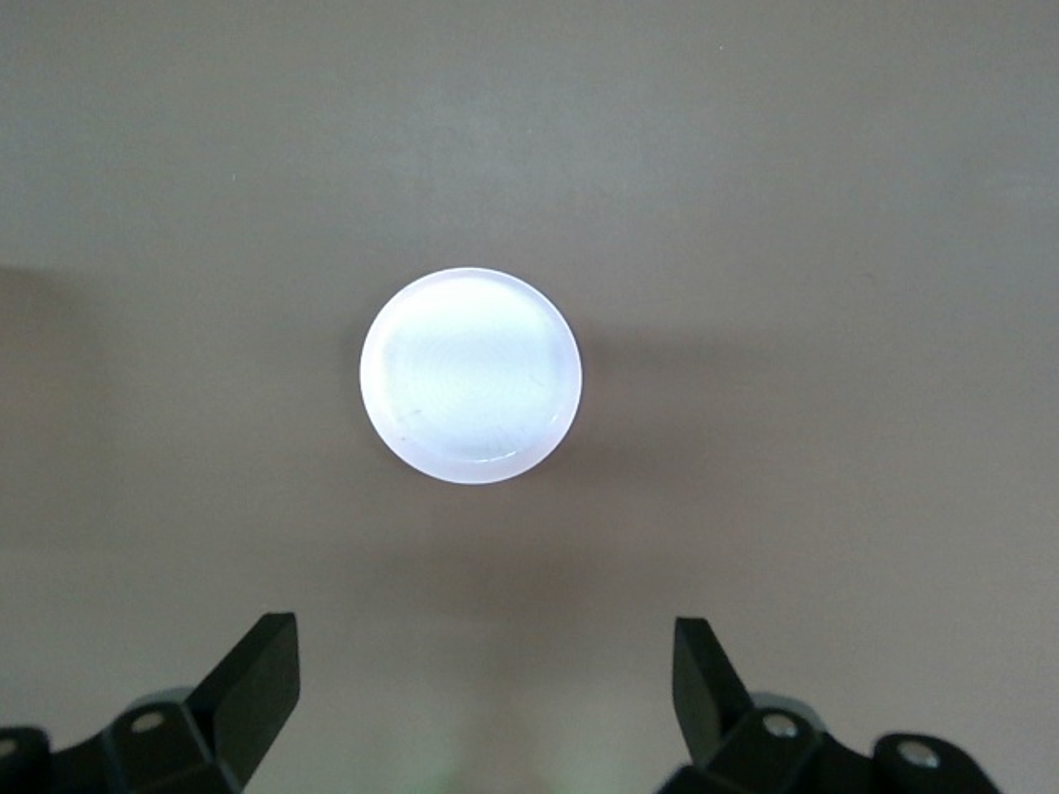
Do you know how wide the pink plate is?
188 mm.
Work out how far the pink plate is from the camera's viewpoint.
550 mm.
